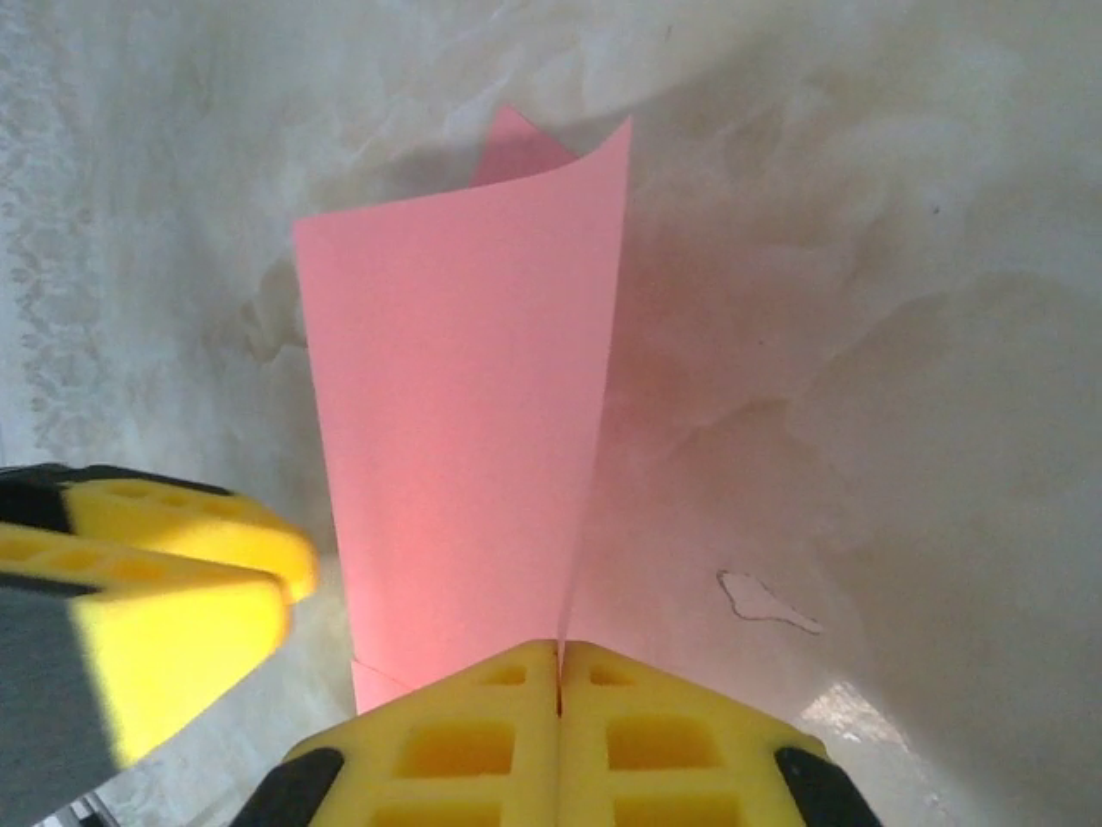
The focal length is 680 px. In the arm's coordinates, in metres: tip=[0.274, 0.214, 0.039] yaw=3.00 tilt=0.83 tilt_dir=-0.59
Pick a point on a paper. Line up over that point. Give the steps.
Paper: at (457, 309)
Spot straight below the gripper: (676, 614)
Gap right in the picture ≈ -0.052 m
Gap up in the picture ≈ 0.052 m
Picture right, in the arm's axes = (cos(yaw), sin(yaw)) = (cos(3.00), sin(3.00)) = (-0.990, 0.141)
Picture up, in the arm's axes = (-sin(yaw), cos(yaw)) = (-0.141, -0.990)
Move = gap right · picture right + gap up · picture up = -0.052 · (-0.990, 0.141) + 0.052 · (-0.141, -0.990) = (0.044, -0.059) m
Goal = tip + move = (0.274, 0.214) + (0.044, -0.059) = (0.318, 0.155) m
Distance to move = √(0.044² + (-0.059)²) = 0.074 m
Lined up to begin with (within 0.02 m)? 0.074 ≥ 0.02, so no
